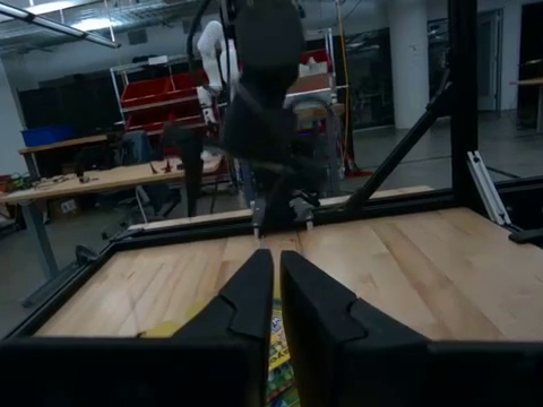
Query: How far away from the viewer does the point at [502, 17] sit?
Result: I'd say 522.2 cm.
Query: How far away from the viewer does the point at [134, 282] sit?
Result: I'd say 64.6 cm.
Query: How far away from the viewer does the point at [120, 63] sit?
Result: I'd say 491.5 cm.
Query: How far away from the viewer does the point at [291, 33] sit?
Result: I'd say 32.8 cm.
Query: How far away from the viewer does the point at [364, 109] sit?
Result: I'd say 525.6 cm.
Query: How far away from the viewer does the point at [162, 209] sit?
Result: I'd say 346.4 cm.
